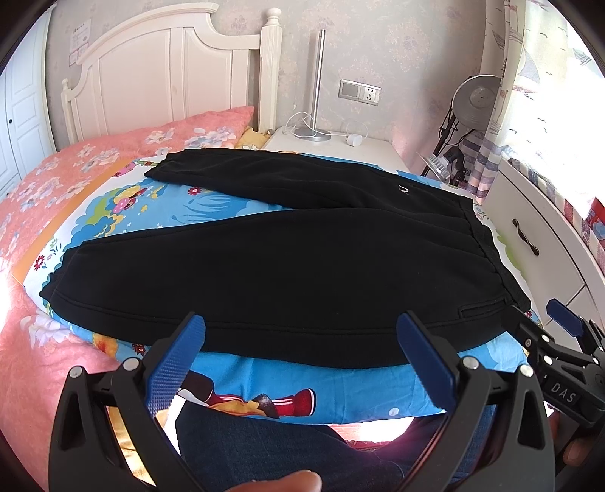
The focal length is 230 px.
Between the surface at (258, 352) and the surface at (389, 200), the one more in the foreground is the surface at (258, 352).
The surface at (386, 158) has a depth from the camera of seventy-eight centimetres.
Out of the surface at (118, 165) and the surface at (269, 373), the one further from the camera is the surface at (118, 165).
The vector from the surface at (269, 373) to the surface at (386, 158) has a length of eighty centimetres.
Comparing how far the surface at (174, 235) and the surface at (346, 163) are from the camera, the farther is the surface at (346, 163).
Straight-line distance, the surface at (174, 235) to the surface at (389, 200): forty-one centimetres.
